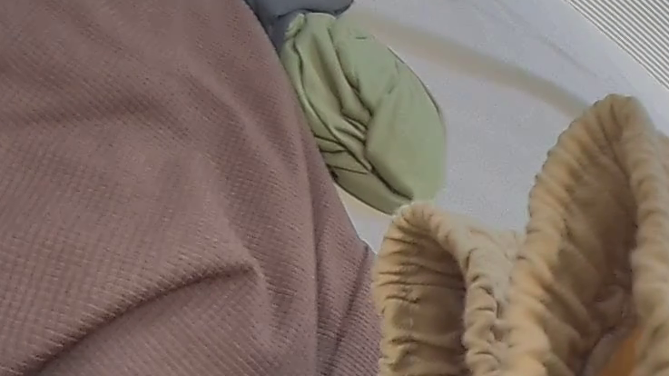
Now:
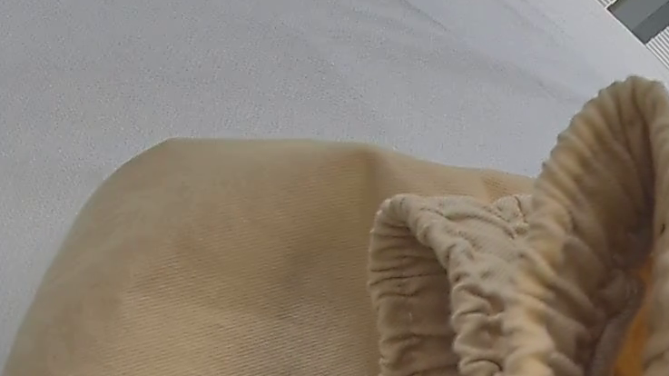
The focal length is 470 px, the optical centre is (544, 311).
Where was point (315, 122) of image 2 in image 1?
out of view
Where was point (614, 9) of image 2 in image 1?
out of view
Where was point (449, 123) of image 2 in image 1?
out of view
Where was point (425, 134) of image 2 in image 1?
out of view
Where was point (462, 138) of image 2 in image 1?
out of view
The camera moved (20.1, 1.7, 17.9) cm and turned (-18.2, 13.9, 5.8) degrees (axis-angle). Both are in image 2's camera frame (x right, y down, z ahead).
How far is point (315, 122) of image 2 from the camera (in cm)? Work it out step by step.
Same point in image 1: out of view, so can't triangulate
Depth ≈ 24.7 cm
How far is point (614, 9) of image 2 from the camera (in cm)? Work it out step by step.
Same point in image 1: out of view, so can't triangulate
Depth ≈ 118.1 cm
